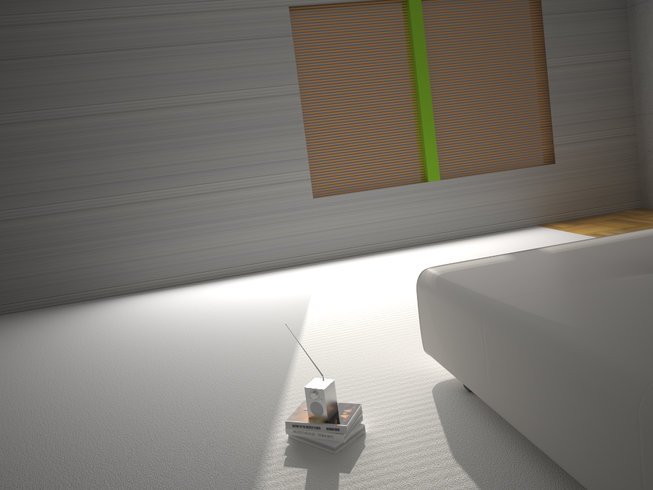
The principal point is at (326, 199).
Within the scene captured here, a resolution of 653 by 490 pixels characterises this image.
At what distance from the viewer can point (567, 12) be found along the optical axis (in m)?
6.26

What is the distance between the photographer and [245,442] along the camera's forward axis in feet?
7.63

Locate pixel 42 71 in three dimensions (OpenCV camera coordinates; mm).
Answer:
(-2607, -1175, 5172)

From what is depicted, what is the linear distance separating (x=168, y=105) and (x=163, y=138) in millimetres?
316

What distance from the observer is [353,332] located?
3.52m

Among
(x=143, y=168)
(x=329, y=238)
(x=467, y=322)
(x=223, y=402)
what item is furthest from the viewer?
(x=329, y=238)

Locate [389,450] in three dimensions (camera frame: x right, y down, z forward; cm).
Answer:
(24, 95, 214)

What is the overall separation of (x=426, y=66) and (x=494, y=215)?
1.80m

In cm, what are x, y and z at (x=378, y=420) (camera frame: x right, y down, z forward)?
(22, 93, 237)

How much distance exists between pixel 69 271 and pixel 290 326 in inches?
105

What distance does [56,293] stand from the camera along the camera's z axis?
5317 mm

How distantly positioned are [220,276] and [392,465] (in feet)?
12.6

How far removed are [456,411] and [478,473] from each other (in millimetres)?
447

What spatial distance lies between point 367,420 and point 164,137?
12.6 feet

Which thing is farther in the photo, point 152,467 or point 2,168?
point 2,168

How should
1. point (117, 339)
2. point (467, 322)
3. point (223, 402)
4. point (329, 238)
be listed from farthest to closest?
1. point (329, 238)
2. point (117, 339)
3. point (223, 402)
4. point (467, 322)

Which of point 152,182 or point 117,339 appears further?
point 152,182

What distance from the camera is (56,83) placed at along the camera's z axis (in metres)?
5.20

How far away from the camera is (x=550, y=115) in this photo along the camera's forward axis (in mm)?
6542

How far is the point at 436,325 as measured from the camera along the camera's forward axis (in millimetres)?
2553

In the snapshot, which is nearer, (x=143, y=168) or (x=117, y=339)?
(x=117, y=339)

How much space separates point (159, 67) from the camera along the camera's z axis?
5.38m

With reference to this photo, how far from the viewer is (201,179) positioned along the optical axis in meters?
5.53
